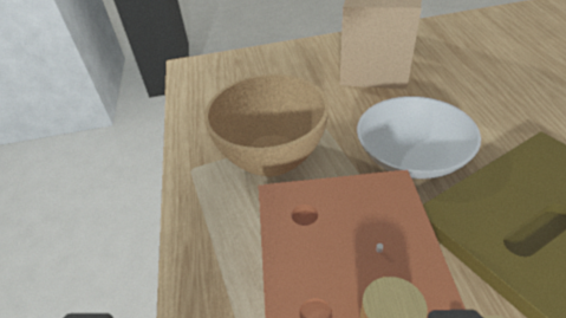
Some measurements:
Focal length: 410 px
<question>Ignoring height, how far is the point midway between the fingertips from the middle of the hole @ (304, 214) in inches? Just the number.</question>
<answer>8</answer>
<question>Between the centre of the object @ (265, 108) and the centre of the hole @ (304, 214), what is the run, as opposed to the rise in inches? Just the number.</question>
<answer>7</answer>
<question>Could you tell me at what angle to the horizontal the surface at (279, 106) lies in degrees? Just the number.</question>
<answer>63</answer>
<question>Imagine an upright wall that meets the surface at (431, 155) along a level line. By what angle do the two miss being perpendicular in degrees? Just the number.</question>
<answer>1</answer>
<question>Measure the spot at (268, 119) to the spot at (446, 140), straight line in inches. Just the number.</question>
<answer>9</answer>
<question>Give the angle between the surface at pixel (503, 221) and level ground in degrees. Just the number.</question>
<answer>0</answer>
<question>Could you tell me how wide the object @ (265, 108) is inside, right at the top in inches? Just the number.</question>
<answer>6</answer>
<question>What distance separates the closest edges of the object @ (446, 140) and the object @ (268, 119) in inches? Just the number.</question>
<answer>2</answer>
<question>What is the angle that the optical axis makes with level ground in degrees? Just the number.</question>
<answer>43</answer>
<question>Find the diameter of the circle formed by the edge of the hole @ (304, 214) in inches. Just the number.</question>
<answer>1</answer>
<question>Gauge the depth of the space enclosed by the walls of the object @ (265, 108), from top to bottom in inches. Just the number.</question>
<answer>3</answer>
